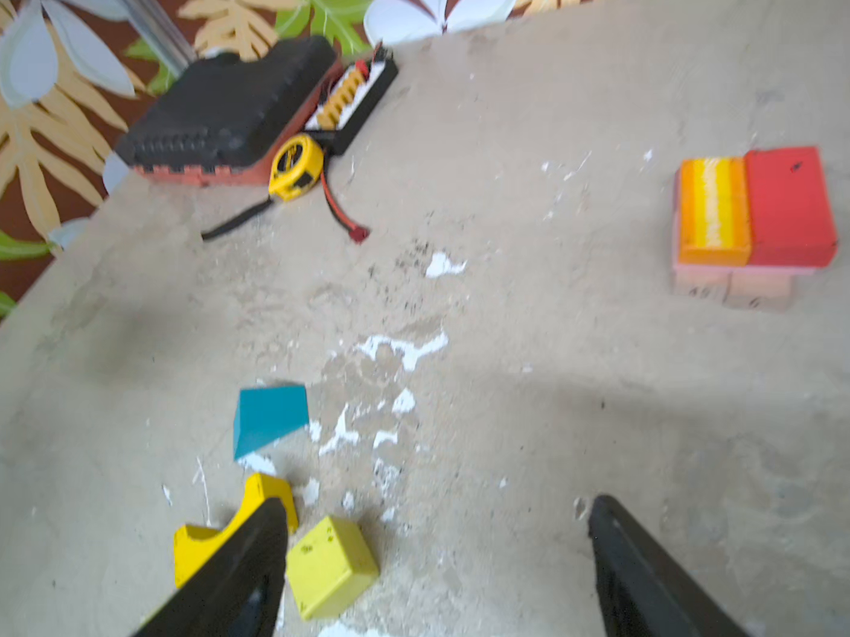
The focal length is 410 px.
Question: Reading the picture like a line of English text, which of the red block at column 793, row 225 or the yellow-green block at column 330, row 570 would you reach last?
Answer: The red block.

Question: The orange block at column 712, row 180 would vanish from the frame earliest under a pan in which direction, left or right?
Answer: Left.

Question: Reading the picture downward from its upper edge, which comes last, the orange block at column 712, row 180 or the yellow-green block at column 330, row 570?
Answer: The yellow-green block.

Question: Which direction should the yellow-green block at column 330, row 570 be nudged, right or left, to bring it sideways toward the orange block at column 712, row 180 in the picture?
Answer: Right.

